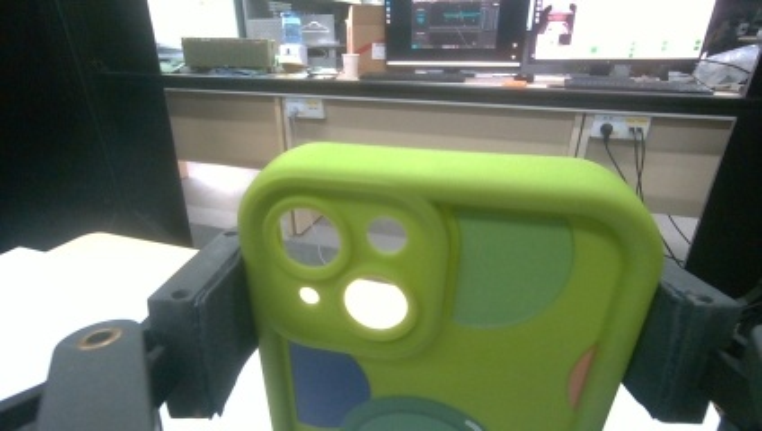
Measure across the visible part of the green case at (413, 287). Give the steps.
Physical size ≈ 7.9 cm
Opposite edges: (250, 287), (655, 287)
Size in the image = 655 - 250 = 405 px
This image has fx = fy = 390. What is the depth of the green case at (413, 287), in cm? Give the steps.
Distance from the camera = focal length * physical size / size in the image = 390 * 7.9 / 405 = 7.6 cm
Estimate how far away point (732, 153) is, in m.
0.99
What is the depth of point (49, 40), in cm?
118.9
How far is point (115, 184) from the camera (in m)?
1.40
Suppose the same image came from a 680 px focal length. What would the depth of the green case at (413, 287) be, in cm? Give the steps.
Distance from the camera = focal length * physical size / size in the image = 680 * 7.9 / 405 = 13.3 cm
